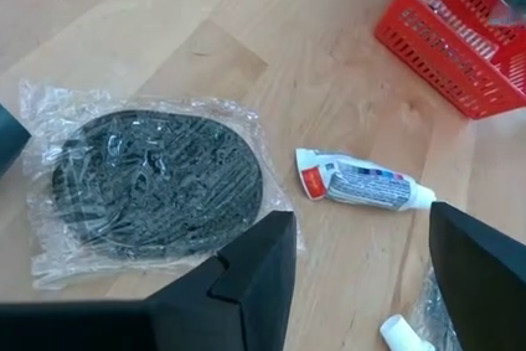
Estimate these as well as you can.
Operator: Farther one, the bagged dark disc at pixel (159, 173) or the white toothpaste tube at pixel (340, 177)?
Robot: white toothpaste tube
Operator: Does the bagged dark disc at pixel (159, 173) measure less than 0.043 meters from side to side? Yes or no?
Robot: No
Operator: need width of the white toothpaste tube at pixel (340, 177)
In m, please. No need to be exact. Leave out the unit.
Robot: 0.03
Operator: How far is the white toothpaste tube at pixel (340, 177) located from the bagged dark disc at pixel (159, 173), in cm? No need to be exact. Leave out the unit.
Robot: 10
